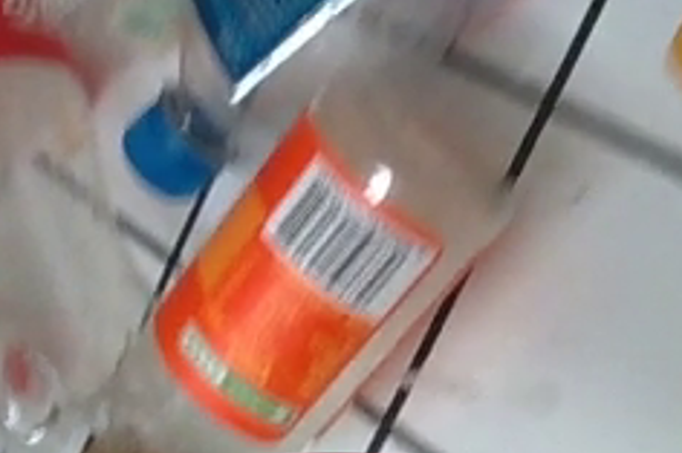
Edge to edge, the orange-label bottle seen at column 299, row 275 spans 0.048 meters.
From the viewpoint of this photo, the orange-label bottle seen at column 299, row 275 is 0.274 meters away.
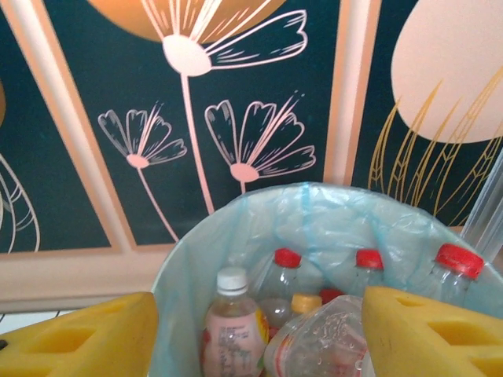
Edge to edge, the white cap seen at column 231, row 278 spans 0.030 meters.
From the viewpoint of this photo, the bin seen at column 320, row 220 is 0.332 meters away.
